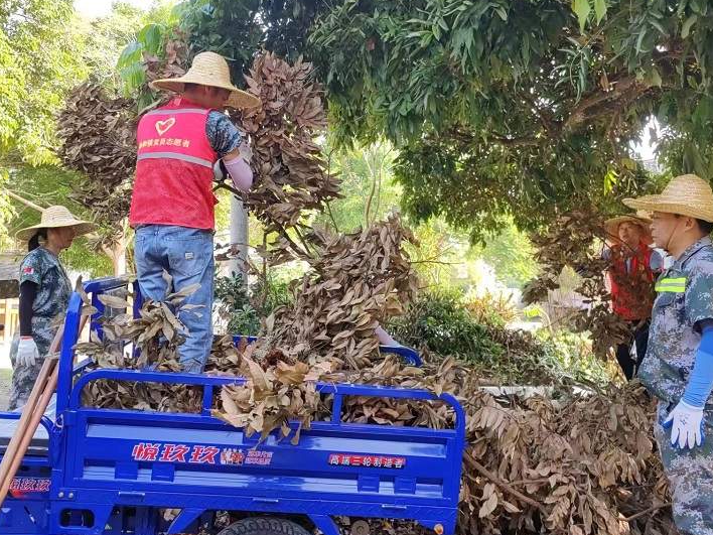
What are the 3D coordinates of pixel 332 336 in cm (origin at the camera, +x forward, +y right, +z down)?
(361, -12, 35)

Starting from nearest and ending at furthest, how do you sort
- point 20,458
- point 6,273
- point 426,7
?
1. point 20,458
2. point 426,7
3. point 6,273

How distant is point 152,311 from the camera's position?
323 centimetres

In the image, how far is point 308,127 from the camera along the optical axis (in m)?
4.19

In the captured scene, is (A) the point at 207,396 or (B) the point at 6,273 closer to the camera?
(A) the point at 207,396

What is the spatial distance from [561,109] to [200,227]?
3783mm

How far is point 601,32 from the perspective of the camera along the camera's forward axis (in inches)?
146

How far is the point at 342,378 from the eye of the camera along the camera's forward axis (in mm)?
3275

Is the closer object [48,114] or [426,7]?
[426,7]

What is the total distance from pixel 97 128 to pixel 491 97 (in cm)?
271

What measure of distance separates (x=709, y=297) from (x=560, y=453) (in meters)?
1.13

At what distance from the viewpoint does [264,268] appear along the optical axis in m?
4.13

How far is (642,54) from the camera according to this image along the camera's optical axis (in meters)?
3.41

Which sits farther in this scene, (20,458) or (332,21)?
(332,21)

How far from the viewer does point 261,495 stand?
298 cm

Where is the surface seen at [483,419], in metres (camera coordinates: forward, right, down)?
(3.50, 0.64, 0.76)

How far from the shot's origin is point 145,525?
313 centimetres

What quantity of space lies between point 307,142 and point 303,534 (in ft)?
7.16

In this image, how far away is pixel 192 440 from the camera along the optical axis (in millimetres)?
2976

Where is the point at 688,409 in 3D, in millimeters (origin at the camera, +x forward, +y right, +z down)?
(3021, 1438, 615)

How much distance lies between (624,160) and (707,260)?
387cm

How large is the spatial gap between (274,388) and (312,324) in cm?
77

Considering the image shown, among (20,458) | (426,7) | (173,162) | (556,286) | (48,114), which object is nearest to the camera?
(20,458)
